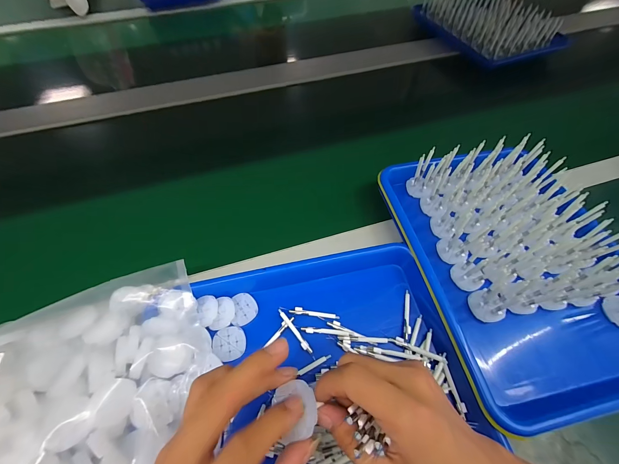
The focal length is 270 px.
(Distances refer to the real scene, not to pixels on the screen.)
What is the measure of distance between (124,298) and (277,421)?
22.5cm

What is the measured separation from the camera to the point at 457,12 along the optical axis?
0.67m

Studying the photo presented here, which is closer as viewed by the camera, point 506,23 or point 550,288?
point 550,288

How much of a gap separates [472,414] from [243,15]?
1.23 meters

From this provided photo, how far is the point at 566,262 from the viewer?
328 mm

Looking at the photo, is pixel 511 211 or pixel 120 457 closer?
pixel 120 457

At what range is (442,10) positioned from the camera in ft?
2.28

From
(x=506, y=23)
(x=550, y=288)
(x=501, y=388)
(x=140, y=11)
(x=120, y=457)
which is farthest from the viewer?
(x=140, y=11)

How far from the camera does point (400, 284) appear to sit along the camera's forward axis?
0.34m

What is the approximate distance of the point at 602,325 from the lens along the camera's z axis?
30.9 cm

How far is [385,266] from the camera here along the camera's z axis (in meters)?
0.35

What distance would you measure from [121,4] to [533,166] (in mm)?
1319

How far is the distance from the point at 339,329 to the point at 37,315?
0.989 feet

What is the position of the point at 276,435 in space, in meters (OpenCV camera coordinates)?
(-0.019, 0.116, 0.156)

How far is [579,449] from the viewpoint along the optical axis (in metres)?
0.26

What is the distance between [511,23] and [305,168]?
0.57m

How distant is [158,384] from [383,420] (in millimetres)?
199

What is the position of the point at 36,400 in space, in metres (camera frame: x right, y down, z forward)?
(-0.230, 0.141, 0.228)

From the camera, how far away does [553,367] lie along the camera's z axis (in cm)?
28.7

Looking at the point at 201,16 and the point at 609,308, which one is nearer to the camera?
the point at 609,308

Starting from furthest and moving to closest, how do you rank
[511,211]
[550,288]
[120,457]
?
[511,211], [550,288], [120,457]

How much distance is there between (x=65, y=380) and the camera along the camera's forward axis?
24.1cm

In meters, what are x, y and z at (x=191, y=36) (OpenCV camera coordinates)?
(-0.405, -0.672, 0.933)
